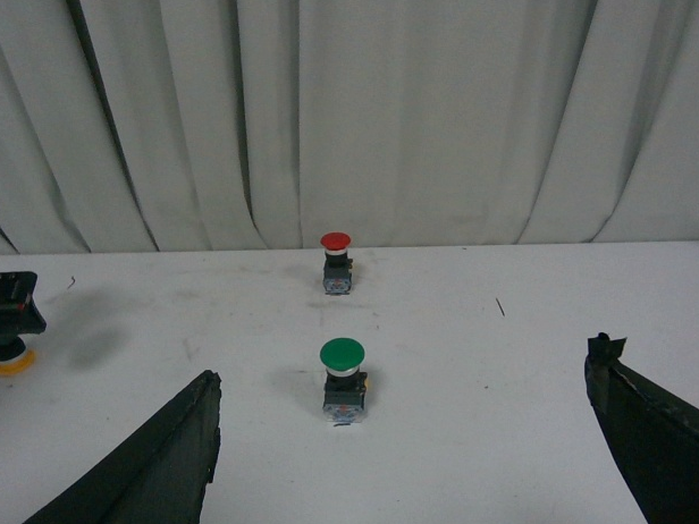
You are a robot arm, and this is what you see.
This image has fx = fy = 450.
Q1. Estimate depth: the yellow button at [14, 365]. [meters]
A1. 0.481 meters

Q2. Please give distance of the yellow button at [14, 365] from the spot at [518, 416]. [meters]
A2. 0.524 meters

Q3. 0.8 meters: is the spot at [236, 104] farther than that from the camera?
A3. Nope

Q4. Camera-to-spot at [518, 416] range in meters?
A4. 0.417 meters

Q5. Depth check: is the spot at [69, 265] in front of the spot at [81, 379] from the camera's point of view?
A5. Nope

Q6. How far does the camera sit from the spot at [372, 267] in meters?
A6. 0.662 meters

